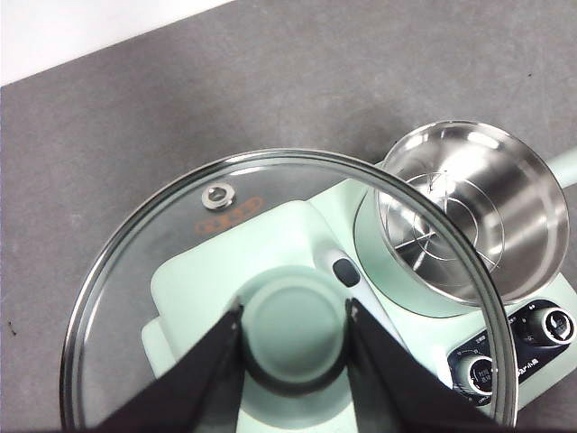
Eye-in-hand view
Seen from the camera, point [179, 137] lies at a depth of 48.6 cm.
The small steamer at [468, 216] is at a depth of 38.9 cm.
Measured from the camera, the closer of point [436, 87] and point [454, 313] is point [454, 313].
Subtracting the depth of point [249, 400] from that of point [179, 47] gives 42.0 cm.
In this image, the depth of point [400, 111] is roughly 52.1 cm.
